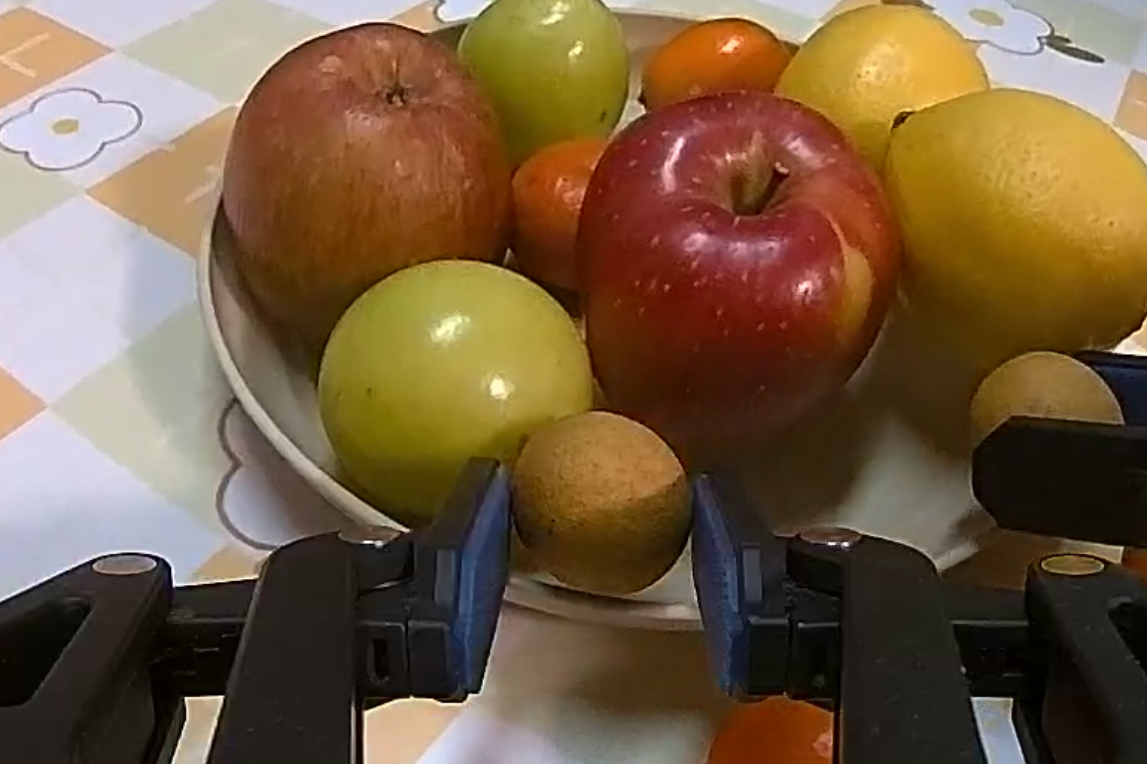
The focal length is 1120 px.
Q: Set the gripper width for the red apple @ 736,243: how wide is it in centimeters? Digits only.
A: 5.8
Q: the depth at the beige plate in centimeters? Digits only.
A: 22.1
